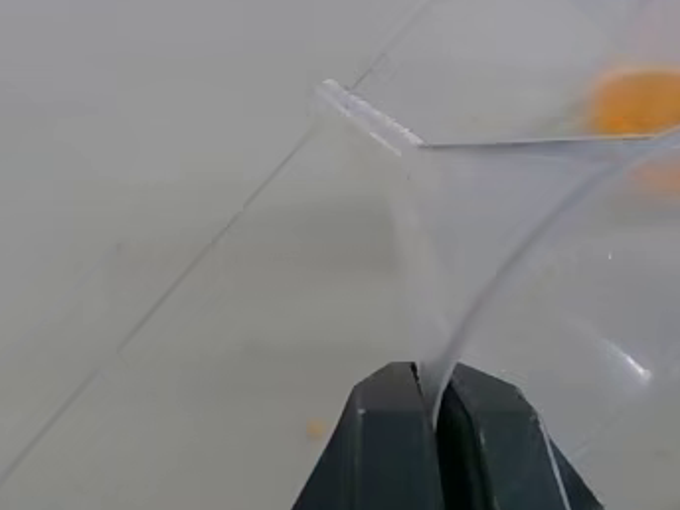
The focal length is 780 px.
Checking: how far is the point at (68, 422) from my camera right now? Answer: About 215 millimetres.
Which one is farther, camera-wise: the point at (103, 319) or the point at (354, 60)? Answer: The point at (354, 60).
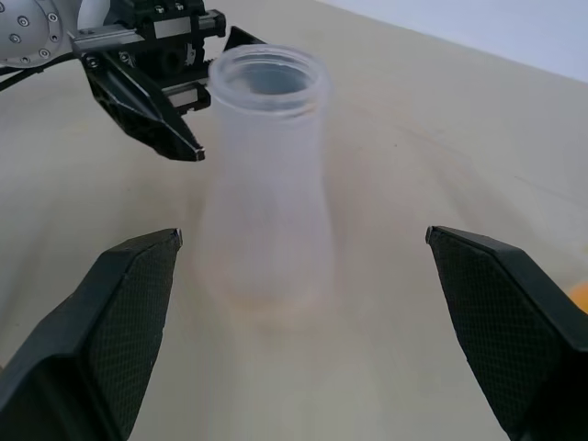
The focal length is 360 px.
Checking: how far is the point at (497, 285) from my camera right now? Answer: About 70 millimetres.
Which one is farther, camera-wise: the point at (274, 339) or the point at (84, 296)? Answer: The point at (274, 339).
